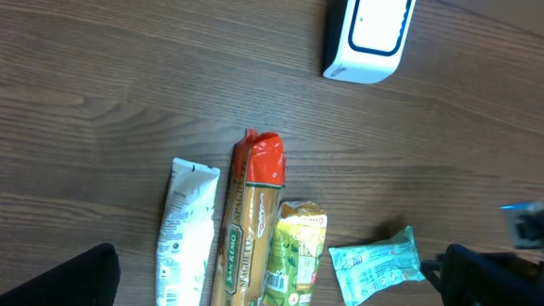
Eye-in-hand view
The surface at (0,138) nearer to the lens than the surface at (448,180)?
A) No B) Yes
B)
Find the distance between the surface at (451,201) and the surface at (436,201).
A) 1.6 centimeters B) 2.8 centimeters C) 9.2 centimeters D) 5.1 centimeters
B)
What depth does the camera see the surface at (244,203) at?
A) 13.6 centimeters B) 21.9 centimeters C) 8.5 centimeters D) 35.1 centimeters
D)
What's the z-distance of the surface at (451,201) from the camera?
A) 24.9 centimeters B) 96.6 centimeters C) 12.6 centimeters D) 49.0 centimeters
D)
